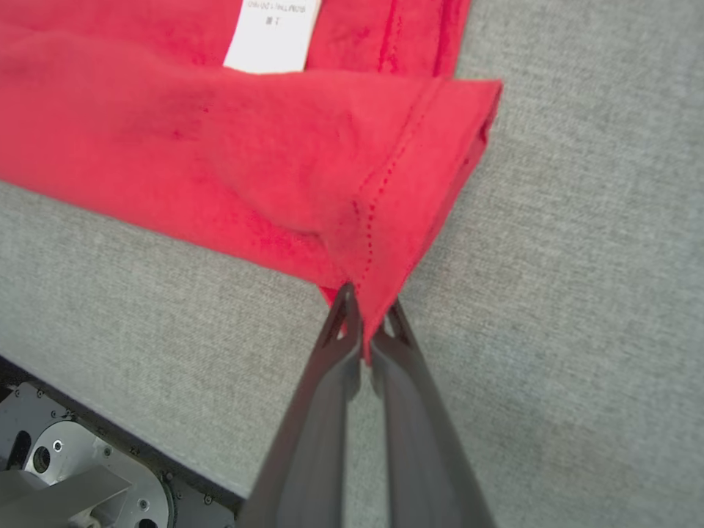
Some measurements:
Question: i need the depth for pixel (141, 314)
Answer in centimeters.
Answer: 12.8 centimeters

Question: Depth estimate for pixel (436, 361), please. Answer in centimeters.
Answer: 10.6 centimeters

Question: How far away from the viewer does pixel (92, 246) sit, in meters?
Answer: 0.132 meters

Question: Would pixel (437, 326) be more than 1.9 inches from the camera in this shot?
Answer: yep

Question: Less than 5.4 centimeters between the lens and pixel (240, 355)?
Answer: nope

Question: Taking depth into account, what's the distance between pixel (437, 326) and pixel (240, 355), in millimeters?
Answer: 64 millimeters

